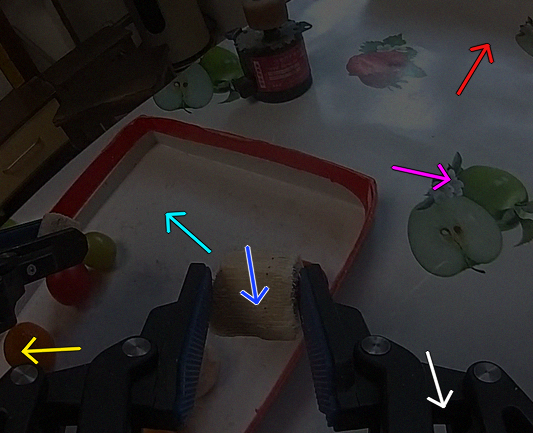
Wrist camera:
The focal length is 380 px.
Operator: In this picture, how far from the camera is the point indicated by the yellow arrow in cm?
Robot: I'd estimate 18.9 cm.
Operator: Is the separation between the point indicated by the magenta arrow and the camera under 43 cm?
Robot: yes
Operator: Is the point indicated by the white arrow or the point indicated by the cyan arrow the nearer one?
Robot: The point indicated by the white arrow is the nearer one.
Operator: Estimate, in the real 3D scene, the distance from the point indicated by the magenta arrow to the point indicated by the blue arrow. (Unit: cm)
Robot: They're about 16.8 cm apart.
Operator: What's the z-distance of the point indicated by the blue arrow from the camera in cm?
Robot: 12.7 cm from the camera.
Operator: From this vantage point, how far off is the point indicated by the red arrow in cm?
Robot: About 29.9 cm from the camera.
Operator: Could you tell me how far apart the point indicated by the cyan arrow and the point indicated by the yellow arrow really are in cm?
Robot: It's about 13.9 cm.
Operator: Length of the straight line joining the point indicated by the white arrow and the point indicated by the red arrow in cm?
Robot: They're about 35.6 cm apart.
